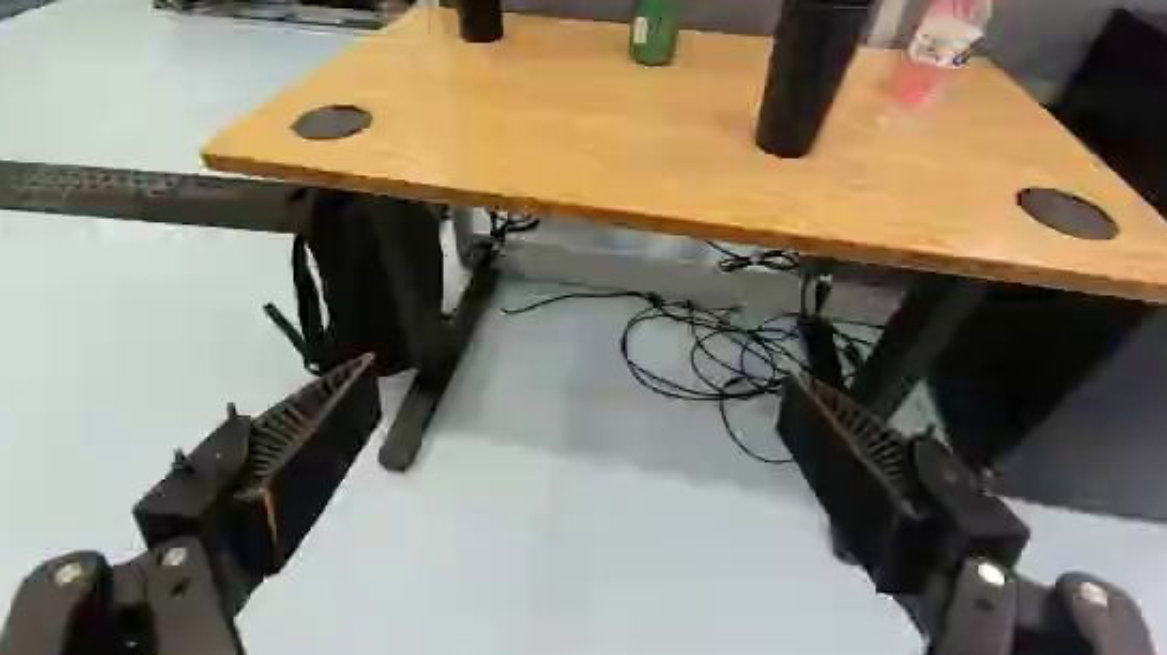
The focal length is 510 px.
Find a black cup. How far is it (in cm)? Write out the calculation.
Location: (823, 20)
Opposite edges: (772, 59), (841, 82)
Size in pixels = sqrt((841 - 772)^2 + (82 - 59)^2) = 73 px
True size: about 7.2 cm
Depth = focal length * true size / size in pixels = 510 * 7.2 / 73 = 50.3 cm
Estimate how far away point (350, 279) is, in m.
1.011
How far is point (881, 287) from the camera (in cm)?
124.2
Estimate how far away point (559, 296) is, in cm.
134.2
